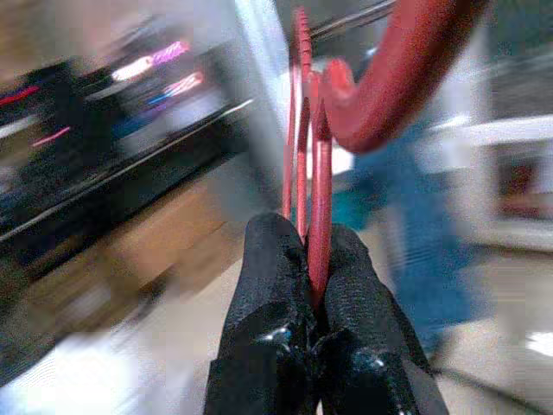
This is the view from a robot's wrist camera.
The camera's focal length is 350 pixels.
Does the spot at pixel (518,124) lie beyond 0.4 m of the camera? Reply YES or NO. YES.
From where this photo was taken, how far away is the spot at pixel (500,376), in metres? 0.835 m.
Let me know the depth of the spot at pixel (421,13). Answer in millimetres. 62 mm.
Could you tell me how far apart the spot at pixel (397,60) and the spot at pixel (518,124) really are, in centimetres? 104.4 cm.
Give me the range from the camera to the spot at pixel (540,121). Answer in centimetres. 86.8 cm.
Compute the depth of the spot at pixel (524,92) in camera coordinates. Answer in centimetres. 88.5 cm.
